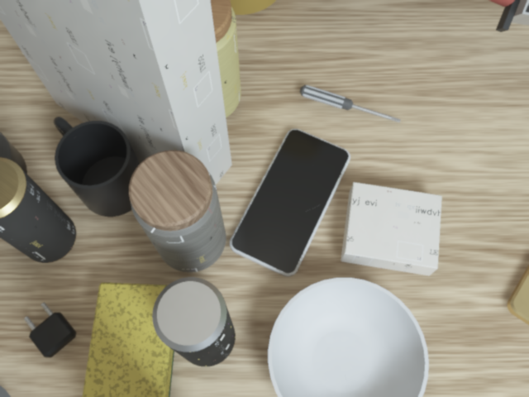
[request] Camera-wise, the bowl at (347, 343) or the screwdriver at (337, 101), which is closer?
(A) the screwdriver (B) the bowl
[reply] (B)
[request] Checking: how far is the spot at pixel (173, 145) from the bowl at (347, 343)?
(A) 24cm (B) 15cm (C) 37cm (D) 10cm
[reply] (A)
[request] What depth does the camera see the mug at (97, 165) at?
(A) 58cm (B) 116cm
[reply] (A)
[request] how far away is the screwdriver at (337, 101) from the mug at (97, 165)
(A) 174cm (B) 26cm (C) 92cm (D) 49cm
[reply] (B)
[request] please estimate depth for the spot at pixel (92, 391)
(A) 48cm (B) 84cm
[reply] (A)
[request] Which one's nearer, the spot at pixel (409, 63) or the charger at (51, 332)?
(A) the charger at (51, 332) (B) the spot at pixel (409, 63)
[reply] (A)
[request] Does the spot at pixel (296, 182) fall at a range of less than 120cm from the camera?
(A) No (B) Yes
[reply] (B)
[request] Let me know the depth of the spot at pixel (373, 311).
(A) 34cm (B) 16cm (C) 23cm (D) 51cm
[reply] (D)
